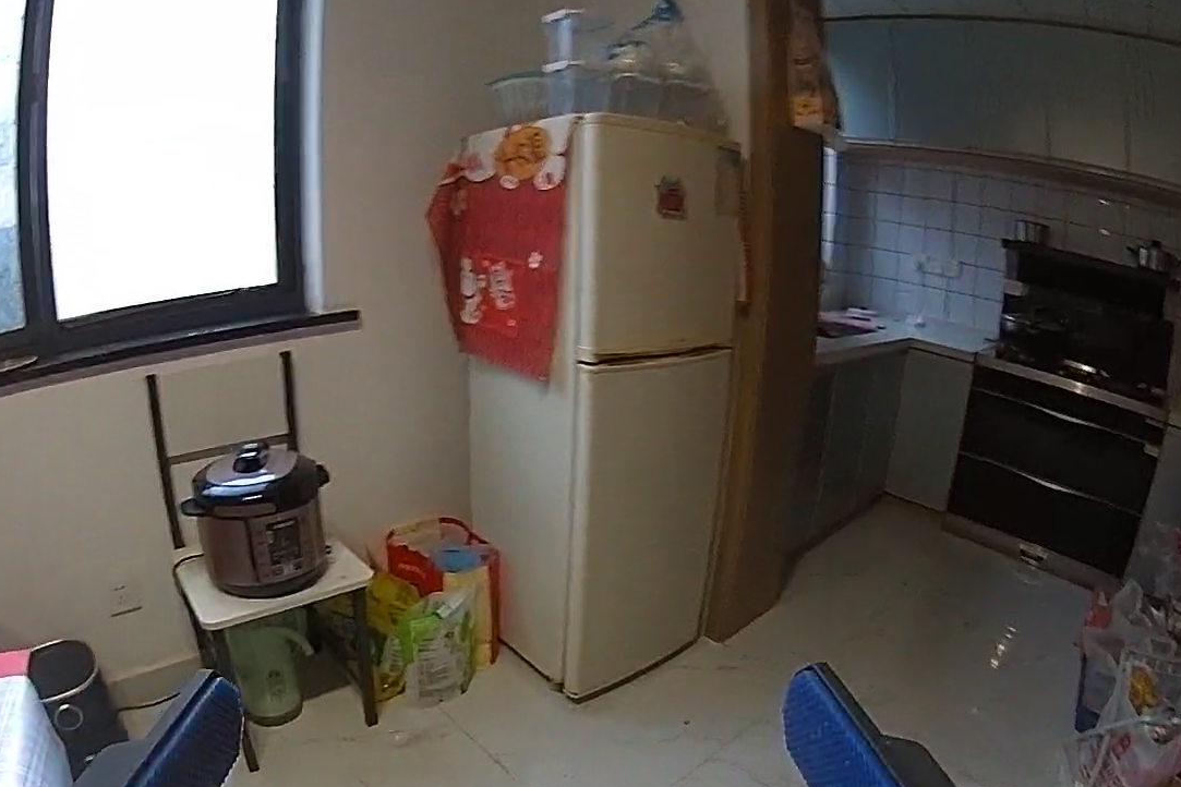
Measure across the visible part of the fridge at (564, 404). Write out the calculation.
True size ~ 62.8 cm
Endpoints: (470, 396), (726, 418)
Apparent size = sqrt((726 - 470)**2 + (418 - 396)**2) = 257 px
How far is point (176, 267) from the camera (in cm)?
142.9
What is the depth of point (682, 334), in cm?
140.8
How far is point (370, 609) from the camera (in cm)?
158.1
